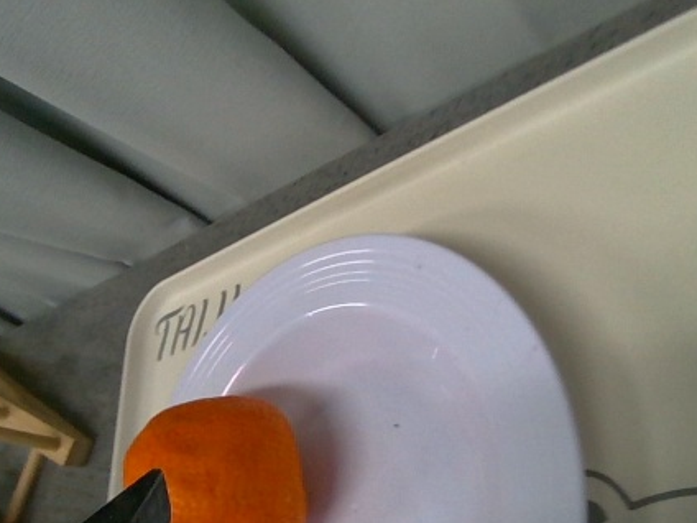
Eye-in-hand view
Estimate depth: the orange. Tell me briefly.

Roughly 247 mm.

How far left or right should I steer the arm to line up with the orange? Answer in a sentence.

I'd say 63 mm to the left.

